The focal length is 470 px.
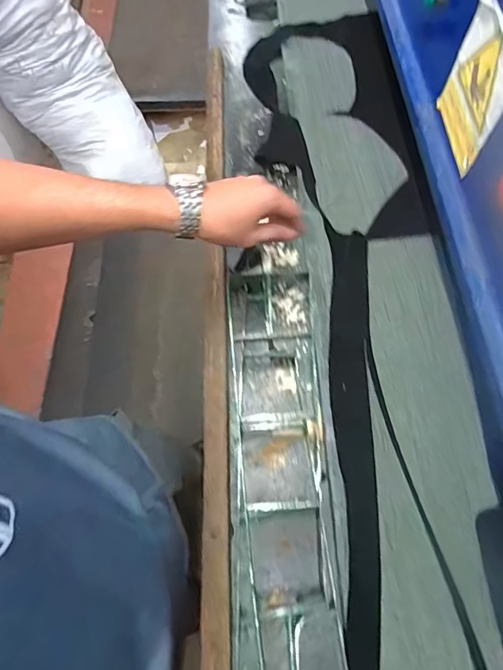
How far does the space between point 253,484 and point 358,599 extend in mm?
166

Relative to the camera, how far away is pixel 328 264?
623 mm

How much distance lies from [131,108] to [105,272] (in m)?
0.634

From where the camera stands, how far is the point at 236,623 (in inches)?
20.17

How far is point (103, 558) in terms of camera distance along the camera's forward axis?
0.343 m

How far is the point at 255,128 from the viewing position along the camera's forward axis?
2.465ft

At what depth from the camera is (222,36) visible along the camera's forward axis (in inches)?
33.48

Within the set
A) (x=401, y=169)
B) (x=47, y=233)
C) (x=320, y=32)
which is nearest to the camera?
(x=47, y=233)

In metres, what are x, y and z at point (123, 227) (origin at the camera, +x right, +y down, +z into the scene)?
(-0.120, -0.105, 0.444)

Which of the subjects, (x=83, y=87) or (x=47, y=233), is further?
(x=83, y=87)

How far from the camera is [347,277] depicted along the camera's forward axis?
61.3cm

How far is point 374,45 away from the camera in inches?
32.77

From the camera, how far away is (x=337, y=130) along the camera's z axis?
71.9 cm

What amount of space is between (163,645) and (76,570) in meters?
0.136

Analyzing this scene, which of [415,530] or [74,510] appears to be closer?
[74,510]

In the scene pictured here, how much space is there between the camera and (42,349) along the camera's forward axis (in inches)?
63.57

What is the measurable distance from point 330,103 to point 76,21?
1.242 meters

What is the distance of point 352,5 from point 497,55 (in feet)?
1.762

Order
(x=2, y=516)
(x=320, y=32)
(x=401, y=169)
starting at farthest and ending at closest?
(x=320, y=32) > (x=401, y=169) > (x=2, y=516)

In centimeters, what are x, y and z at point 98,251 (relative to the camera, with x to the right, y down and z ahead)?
(-54.3, -31.3, 171.4)

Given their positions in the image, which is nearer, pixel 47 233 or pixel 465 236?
pixel 47 233

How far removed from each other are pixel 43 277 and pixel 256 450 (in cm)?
134.3

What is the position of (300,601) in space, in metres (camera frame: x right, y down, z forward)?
(0.053, 0.261, 0.517)
